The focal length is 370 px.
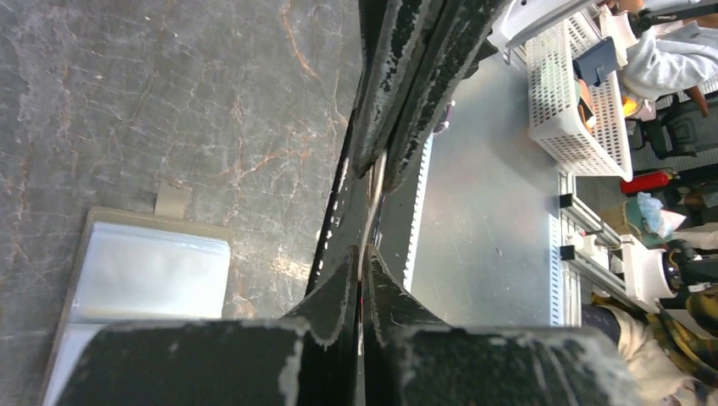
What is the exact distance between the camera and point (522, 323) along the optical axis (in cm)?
57.4

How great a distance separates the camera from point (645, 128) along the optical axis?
3.050 m

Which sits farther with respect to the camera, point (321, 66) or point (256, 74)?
point (321, 66)

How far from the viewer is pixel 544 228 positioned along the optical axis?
687 millimetres

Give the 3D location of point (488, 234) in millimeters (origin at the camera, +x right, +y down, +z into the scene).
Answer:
(190, 47, 564)

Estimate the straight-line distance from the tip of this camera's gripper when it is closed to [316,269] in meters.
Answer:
0.229

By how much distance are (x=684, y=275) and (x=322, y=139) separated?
863 millimetres

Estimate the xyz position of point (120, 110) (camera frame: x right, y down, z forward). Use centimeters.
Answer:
(-19.3, -7.4, 28.7)

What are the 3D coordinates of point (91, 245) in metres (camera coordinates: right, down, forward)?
(-0.187, 0.028, 0.247)

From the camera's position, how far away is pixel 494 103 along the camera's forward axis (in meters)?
0.668

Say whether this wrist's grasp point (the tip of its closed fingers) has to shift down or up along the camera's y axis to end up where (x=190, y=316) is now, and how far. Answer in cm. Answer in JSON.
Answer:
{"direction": "down", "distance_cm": 6.7}

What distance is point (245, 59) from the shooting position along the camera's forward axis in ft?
1.205

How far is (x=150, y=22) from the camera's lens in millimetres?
315

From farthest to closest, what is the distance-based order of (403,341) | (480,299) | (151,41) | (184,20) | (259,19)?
(480,299)
(259,19)
(184,20)
(151,41)
(403,341)

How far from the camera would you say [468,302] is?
1.648 ft

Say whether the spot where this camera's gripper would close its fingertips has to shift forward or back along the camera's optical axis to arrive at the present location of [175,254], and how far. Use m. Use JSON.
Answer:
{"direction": "forward", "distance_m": 0.129}

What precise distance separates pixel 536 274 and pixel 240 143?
0.538 meters

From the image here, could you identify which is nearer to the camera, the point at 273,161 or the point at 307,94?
the point at 273,161

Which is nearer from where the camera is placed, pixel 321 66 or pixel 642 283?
pixel 321 66

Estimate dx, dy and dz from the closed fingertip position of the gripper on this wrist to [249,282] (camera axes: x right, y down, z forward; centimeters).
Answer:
(-10.0, 5.0, 17.3)

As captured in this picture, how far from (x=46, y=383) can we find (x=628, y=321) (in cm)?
98.5

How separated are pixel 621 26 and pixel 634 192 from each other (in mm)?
2590

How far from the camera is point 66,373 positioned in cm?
21.4

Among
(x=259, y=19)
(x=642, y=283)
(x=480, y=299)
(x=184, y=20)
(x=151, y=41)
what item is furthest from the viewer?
(x=642, y=283)

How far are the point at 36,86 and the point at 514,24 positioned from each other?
0.422 metres

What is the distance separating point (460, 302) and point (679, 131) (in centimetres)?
344.3

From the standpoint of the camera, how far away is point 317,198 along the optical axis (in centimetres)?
38.6
